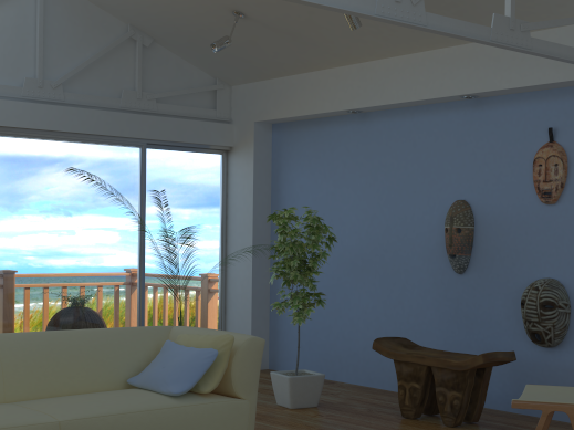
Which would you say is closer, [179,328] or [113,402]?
[113,402]

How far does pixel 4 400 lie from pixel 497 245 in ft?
11.4

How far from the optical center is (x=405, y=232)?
7.49 metres

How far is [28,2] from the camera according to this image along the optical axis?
7851 mm

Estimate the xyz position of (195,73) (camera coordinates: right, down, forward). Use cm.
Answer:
(-81, -125, 881)

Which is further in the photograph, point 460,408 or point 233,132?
point 233,132

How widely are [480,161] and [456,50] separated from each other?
0.80 meters

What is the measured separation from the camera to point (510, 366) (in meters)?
6.67

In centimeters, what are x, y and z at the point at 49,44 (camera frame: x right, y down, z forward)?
(-188, -135, 795)

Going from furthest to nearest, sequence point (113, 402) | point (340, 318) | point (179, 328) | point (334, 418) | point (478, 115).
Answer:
point (340, 318)
point (478, 115)
point (334, 418)
point (179, 328)
point (113, 402)

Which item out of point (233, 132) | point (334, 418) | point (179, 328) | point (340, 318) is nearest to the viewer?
point (179, 328)

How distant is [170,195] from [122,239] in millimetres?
636

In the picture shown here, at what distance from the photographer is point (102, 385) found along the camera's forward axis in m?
5.38

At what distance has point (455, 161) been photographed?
7.12 m

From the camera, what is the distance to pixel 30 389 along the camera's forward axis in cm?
513

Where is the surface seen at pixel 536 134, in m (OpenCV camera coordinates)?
(1.69, -0.54, 6.55)

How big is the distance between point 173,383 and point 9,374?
0.83 meters

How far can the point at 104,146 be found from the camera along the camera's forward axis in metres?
8.21

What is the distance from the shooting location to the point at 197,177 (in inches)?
348

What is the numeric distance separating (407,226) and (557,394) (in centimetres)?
272

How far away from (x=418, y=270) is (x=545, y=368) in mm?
1335

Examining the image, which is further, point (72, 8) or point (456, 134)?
point (72, 8)

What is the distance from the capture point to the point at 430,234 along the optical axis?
7.29m
